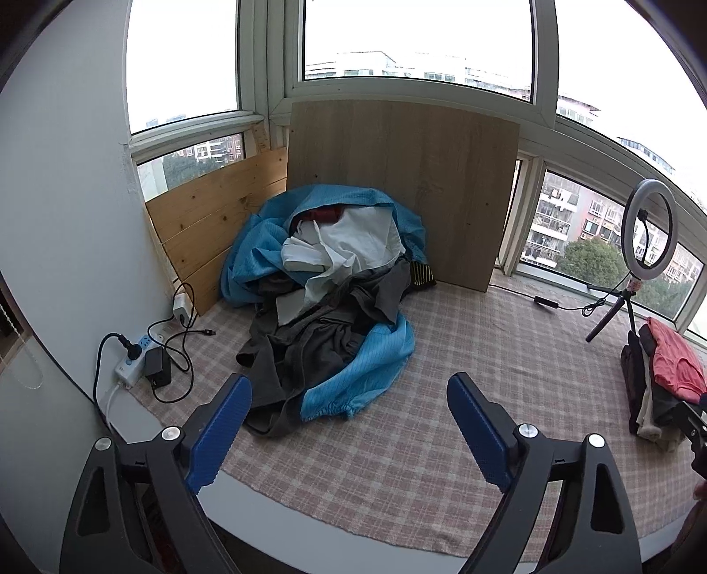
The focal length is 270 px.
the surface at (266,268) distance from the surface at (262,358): 18.3 cm.
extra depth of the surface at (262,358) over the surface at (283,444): 5.6 cm.
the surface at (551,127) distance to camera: 38.9 cm.
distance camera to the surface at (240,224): 60.1 cm.
